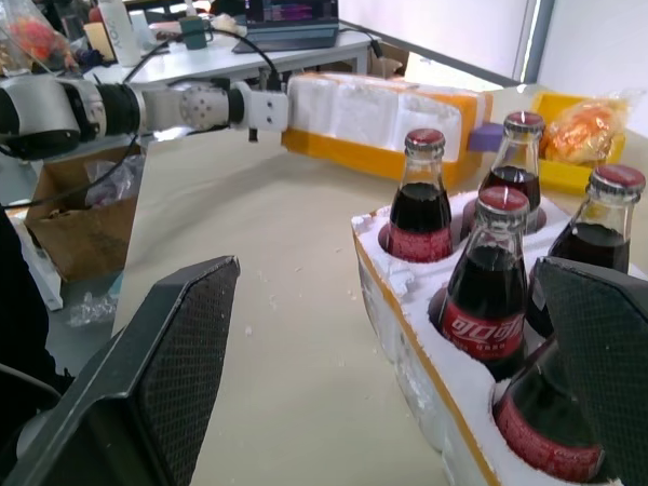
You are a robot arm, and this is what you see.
- measured depth of the surface at [415, 296]: 29 centimetres.
- real distance the surface at [636, 455] to the surface at [415, 296]: 22 centimetres.
- camera depth of the surface at [462, 441]: 23 centimetres.
